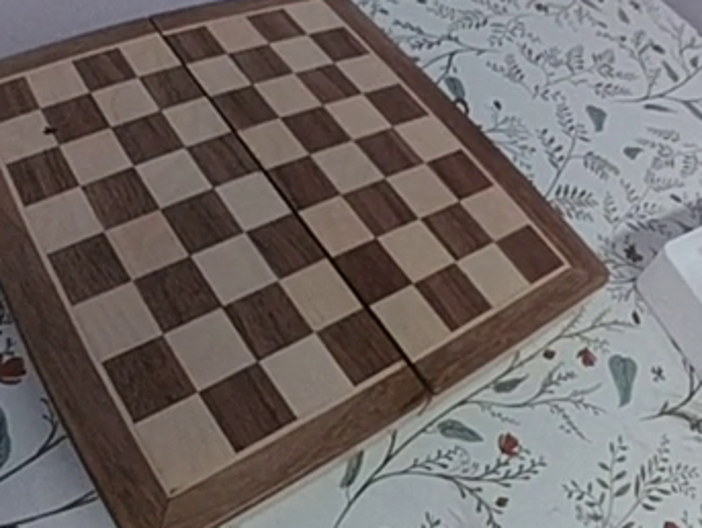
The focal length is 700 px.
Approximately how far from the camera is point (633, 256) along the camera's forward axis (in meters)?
0.43

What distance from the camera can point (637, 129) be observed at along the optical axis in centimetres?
51.2

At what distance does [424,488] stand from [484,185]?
176mm

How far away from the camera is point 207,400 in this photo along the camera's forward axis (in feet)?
0.92

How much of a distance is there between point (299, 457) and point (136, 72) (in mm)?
235

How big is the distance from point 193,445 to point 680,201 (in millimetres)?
388

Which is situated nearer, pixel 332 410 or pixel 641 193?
pixel 332 410

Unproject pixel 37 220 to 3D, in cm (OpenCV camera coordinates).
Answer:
(-14.8, -2.1, 30.7)

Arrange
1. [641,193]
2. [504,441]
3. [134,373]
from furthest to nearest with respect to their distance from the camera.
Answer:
[641,193], [504,441], [134,373]

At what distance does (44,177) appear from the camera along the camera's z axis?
1.052 feet

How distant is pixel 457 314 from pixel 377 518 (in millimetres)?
105

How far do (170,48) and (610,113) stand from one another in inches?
13.15

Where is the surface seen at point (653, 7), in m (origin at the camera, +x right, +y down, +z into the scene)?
(0.321, -0.274, 0.661)

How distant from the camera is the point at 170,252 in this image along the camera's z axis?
31.5 cm

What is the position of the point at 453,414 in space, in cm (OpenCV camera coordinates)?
(5.0, 7.3, 33.1)

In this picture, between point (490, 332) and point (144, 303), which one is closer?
point (144, 303)

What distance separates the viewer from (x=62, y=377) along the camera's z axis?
0.879 feet

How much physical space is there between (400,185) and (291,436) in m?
0.16

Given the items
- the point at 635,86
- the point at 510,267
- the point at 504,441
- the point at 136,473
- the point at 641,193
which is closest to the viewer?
the point at 136,473

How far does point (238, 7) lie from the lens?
0.43 meters

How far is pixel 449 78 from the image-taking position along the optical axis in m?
0.48

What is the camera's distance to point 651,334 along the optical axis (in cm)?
39.5

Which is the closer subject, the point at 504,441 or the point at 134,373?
the point at 134,373
